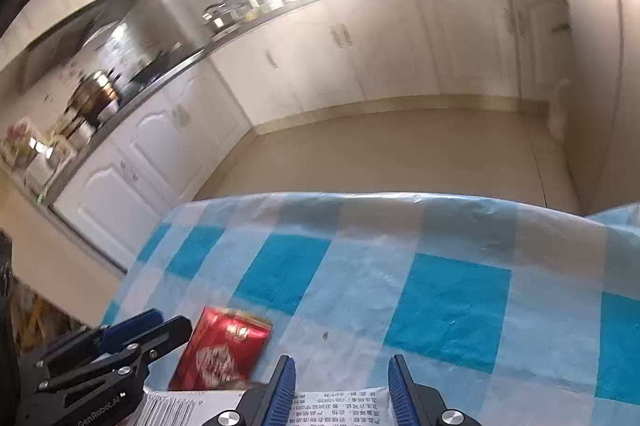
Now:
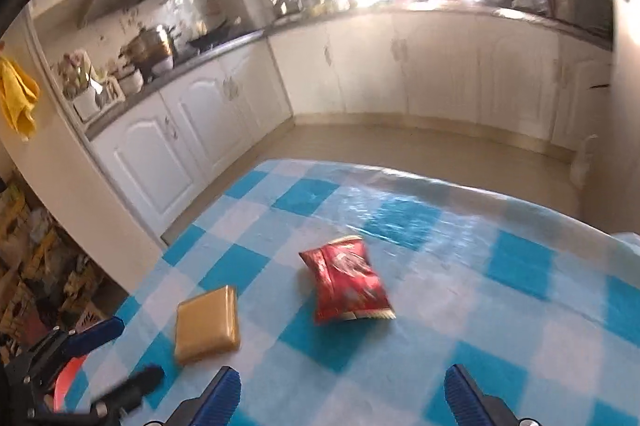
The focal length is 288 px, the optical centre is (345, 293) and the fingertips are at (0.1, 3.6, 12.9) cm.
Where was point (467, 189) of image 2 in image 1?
[373, 197]
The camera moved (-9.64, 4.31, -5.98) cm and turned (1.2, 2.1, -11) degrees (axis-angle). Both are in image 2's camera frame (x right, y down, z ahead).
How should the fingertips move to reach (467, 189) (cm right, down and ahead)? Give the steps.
Match in image 1: (373, 197)
Lens distortion: too large to triangulate
Estimated depth ≈ 24.2 cm
Right of the camera ≈ 11.5 cm
Down from the camera ≈ -9.8 cm
From the fingertips = (right, down, depth) - fingertips = (11.5, -9.8, 24.2) - (0.1, 3.6, 12.9) = (11.4, -13.4, 11.3) cm
Is that point where the fingertips would close? no
